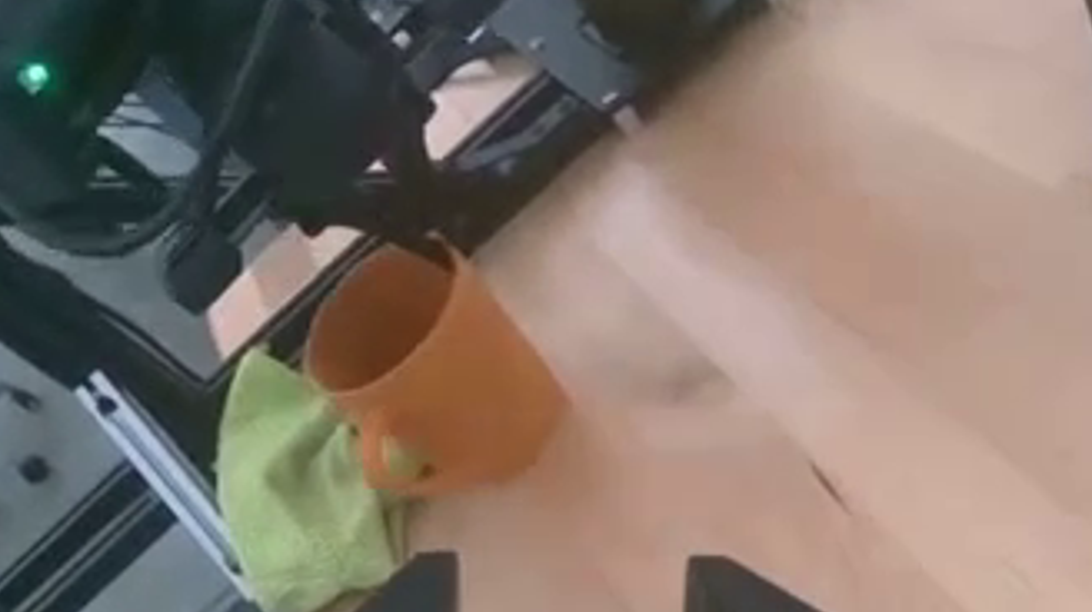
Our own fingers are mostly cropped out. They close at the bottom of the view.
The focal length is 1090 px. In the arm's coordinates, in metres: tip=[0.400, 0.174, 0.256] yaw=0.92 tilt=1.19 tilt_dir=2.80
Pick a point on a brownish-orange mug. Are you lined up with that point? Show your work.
Brownish-orange mug: pixel (441, 384)
Where the gripper would land if lowered vertically: below the picture
Gap right in the picture ≈ -0.168 m
Gap up in the picture ≈ 0.250 m
Picture right, in the arm's axes = (cos(yaw), sin(yaw)) = (cos(0.92), sin(0.92)) = (0.606, 0.796)
Picture up, in the arm's axes = (-sin(yaw), cos(yaw)) = (-0.796, 0.606)
Move = gap right × picture right + gap up × picture up = -0.168 × (0.606, 0.796) + 0.250 × (-0.796, 0.606) = (-0.301, 0.018) m
New position = tip + move = (0.400, 0.174) + (-0.301, 0.018) = (0.099, 0.192) m
Length of the move = √((-0.301)² + 0.018²) = 0.302 m
Lined up (within 0.02 m)? 0.302 ≥ 0.02, so no
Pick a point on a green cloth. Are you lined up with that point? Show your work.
Green cloth: pixel (307, 517)
Where the gripper would land if lowered vertically: below the picture
Gap right in the picture ≈ -0.290 m
Gap up in the picture ≈ 0.263 m
Picture right, in the arm's axes = (cos(yaw), sin(yaw)) = (cos(0.92), sin(0.92)) = (0.606, 0.796)
Picture up, in the arm's axes = (-sin(yaw), cos(yaw)) = (-0.796, 0.606)
Move = gap right × picture right + gap up × picture up = -0.290 × (0.606, 0.796) + 0.263 × (-0.796, 0.606) = (-0.385, -0.071) m
New position = tip + move = (0.400, 0.174) + (-0.385, -0.071) = (0.015, 0.103) m
Length of the move = √((-0.385)² + (-0.071)²) = 0.391 m
Lined up (within 0.02 m)? 0.391 ≥ 0.02, so no
